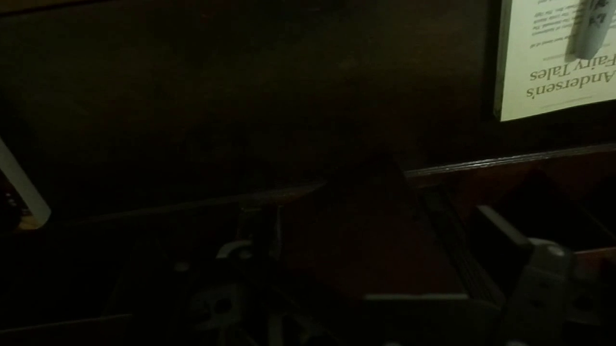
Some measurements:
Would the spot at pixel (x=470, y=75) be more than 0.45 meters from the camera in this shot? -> No
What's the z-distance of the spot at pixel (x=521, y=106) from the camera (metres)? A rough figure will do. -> 0.35
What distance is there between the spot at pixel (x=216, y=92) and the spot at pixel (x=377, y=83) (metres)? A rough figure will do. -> 0.16
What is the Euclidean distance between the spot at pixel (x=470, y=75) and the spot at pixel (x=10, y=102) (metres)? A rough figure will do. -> 0.45
